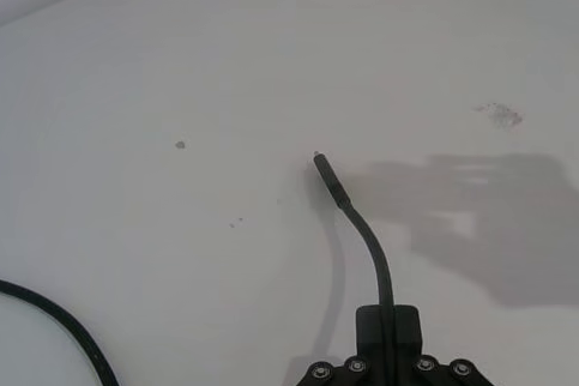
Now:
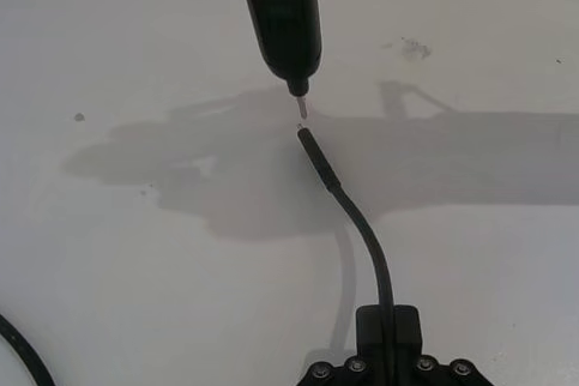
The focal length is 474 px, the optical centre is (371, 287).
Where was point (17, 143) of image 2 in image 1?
[124, 169]
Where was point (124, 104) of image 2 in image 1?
[224, 142]
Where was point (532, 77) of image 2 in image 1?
out of view
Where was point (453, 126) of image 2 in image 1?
[539, 196]
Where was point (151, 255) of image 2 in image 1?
[234, 294]
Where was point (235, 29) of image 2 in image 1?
[333, 78]
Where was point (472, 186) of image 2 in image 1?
[554, 260]
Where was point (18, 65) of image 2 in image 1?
[135, 96]
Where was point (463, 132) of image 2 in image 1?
[548, 203]
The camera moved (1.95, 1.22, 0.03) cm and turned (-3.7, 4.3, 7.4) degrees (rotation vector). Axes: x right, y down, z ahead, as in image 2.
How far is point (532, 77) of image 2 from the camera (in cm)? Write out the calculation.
In image 1: out of view, so can't triangulate
Depth ≈ 29.7 cm
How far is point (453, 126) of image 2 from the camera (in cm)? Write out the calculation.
In image 1: (539, 196)
Lens distortion: small
With the camera's turn undone = (539, 196) rotated by (3.7, -4.3, -7.4) degrees = (487, 148)
Shift in x = 487 - 453 = 34 px
Pixels from centre = 487 - 371 = 116 px
Depth = (focal length · move right - pixels from centre · move ahead) / shift = (474 · 1.95 - 116 · 0.03) / 34 = (924.3 - 3.48) / 34 = 920.82 / 34 = 27.1 cm
